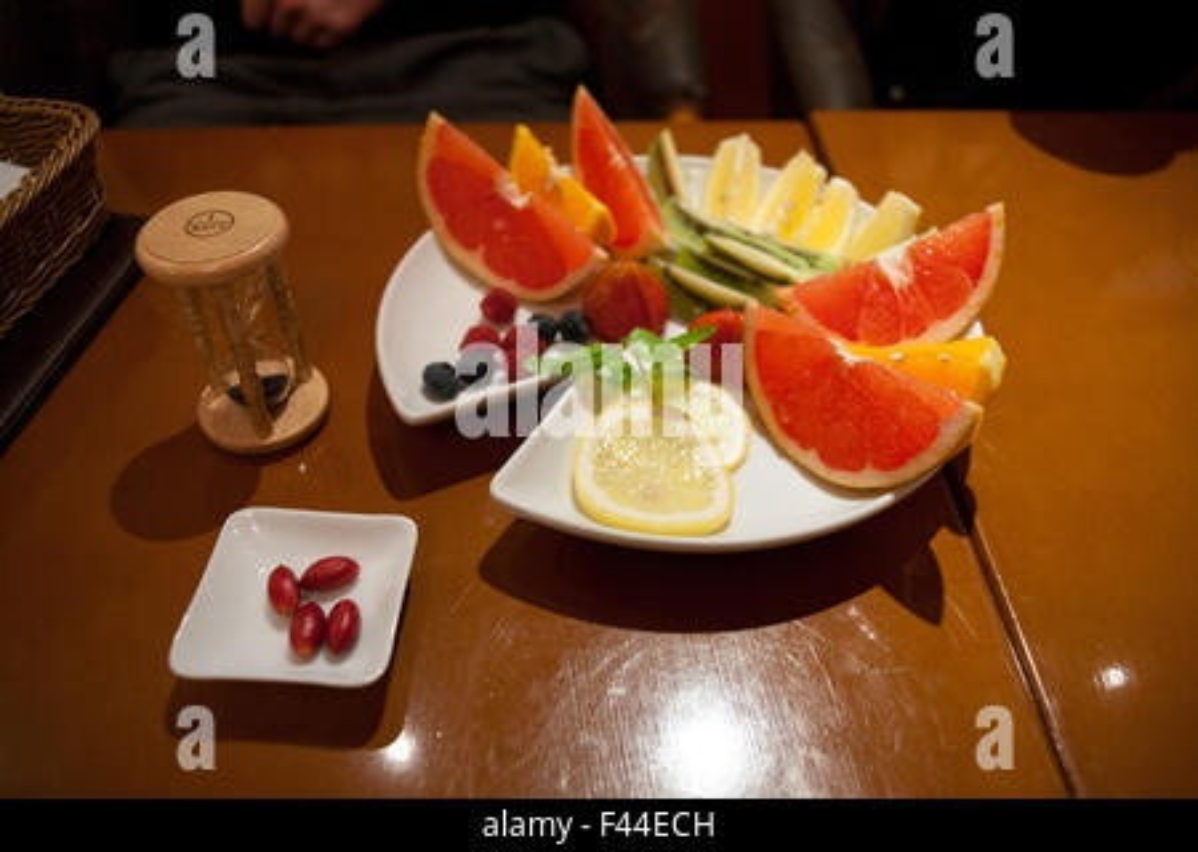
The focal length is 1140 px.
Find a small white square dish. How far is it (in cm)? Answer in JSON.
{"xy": [259, 629], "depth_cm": 42.0}
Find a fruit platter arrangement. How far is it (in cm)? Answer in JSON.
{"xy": [690, 334], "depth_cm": 49.3}
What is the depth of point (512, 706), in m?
0.416
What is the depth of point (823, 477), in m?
0.463
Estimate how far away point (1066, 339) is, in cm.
55.0
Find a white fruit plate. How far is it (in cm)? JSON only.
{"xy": [547, 456], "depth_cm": 45.7}
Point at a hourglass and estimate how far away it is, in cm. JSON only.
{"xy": [238, 318], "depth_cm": 45.2}
